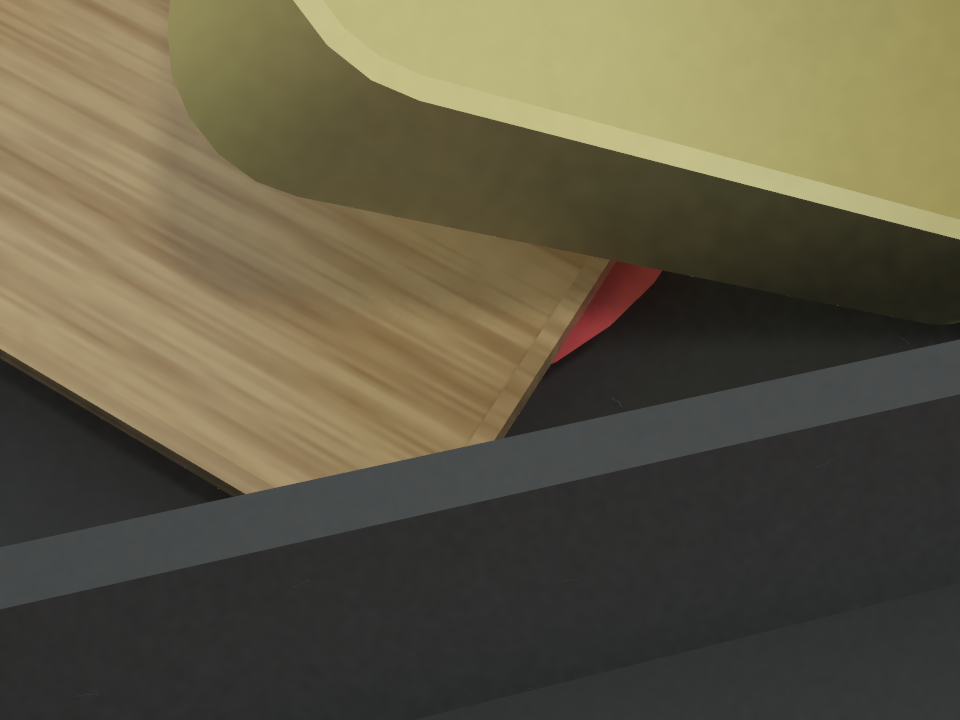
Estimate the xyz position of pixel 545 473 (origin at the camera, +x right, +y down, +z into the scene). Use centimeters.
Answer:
(1.2, 2.0, 21.4)

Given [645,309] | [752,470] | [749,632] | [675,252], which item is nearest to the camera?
[752,470]

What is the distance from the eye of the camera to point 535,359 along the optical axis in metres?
0.369

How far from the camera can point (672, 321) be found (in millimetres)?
423

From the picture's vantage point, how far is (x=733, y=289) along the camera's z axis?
0.430 meters

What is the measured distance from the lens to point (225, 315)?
1.255 ft

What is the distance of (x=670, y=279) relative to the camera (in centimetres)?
43.1

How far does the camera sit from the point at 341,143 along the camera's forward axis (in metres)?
0.271

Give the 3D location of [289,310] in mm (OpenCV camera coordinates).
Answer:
(-60, -16, 384)

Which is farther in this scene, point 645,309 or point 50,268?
point 645,309

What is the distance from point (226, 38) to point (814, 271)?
0.185 m

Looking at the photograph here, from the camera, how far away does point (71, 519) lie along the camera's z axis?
1.247ft

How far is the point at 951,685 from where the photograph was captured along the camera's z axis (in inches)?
14.60

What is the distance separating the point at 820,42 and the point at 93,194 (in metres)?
0.248

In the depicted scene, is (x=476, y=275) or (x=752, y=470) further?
(x=476, y=275)

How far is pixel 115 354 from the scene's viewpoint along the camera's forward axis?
37.5 centimetres

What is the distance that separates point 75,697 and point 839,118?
297mm

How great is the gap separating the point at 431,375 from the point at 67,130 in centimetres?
15.6

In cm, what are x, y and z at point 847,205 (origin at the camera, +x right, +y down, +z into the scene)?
(9.3, -3.9, 30.8)

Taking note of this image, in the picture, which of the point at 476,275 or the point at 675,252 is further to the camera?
the point at 476,275

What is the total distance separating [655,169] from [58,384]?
0.192 meters

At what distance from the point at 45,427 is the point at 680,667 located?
215 millimetres

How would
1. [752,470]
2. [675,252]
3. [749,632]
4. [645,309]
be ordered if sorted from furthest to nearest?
[645,309], [749,632], [675,252], [752,470]
